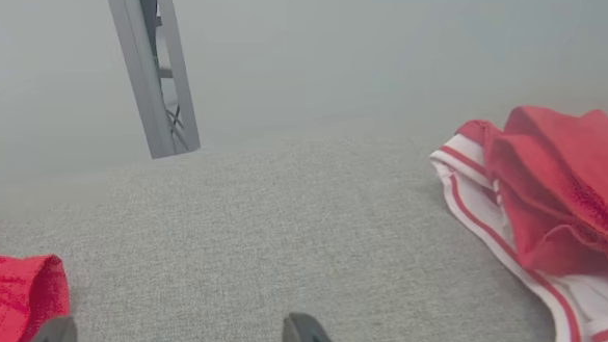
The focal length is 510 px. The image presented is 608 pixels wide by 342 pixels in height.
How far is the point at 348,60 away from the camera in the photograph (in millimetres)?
706

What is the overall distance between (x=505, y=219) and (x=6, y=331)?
0.721 feet

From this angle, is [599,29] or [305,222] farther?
[599,29]

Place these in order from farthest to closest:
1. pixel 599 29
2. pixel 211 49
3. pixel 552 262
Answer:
1. pixel 599 29
2. pixel 211 49
3. pixel 552 262

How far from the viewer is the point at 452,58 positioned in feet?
2.395

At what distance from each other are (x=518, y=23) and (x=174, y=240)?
22.92 inches

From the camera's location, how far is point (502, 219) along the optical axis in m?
0.270

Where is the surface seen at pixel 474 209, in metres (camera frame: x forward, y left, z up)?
(0.280, -0.081, -0.021)

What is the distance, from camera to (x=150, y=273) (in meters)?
0.247

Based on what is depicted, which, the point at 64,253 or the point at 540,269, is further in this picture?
the point at 64,253

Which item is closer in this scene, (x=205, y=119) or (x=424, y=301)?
(x=424, y=301)

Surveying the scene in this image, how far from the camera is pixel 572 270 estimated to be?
0.689 ft

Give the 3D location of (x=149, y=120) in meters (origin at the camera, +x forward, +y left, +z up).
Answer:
(0.682, 0.201, 0.070)

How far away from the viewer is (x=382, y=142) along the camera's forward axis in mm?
378

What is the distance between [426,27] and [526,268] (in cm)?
53.5

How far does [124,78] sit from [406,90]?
35.6 centimetres

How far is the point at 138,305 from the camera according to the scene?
0.224 m

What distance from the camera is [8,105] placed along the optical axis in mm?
623

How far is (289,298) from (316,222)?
0.065 m

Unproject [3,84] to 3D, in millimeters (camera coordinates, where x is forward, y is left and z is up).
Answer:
(613, 369, 115)

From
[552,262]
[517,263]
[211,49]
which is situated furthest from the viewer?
[211,49]

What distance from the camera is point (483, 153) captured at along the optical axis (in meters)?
0.278

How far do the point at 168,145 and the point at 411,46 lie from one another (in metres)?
0.320
